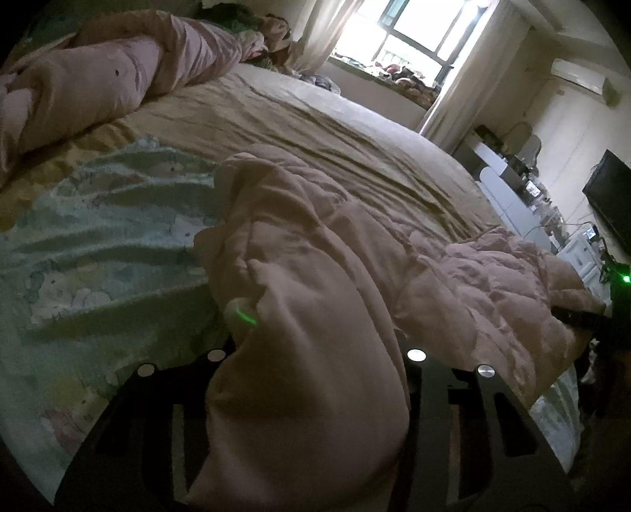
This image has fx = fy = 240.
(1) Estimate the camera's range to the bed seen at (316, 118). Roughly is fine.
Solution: approx. 74 centimetres
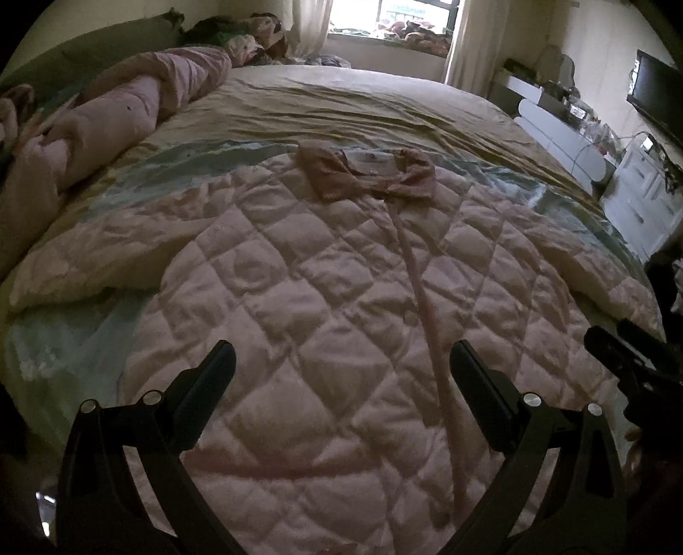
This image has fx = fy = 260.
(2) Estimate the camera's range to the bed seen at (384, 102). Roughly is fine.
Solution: approx. 74 centimetres
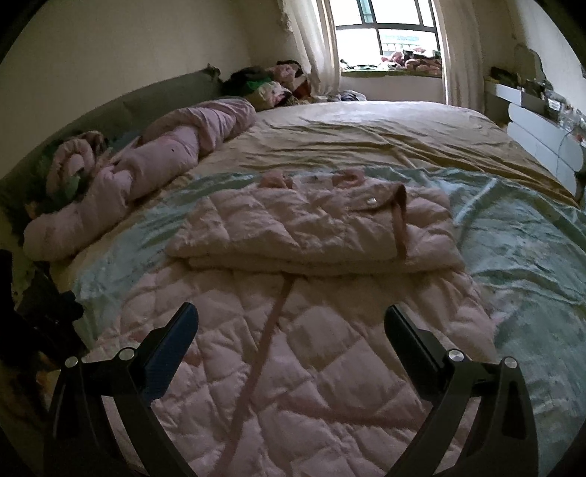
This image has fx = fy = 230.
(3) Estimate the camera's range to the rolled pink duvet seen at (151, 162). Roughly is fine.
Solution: approx. 76 centimetres
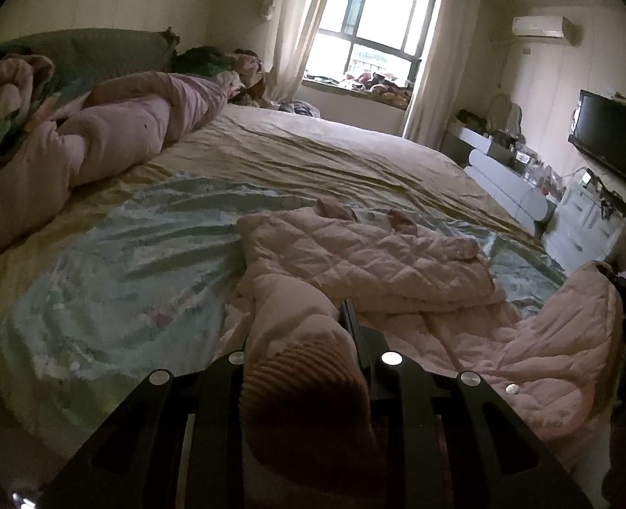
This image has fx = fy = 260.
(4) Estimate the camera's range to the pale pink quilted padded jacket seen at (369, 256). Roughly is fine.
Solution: approx. 39 centimetres
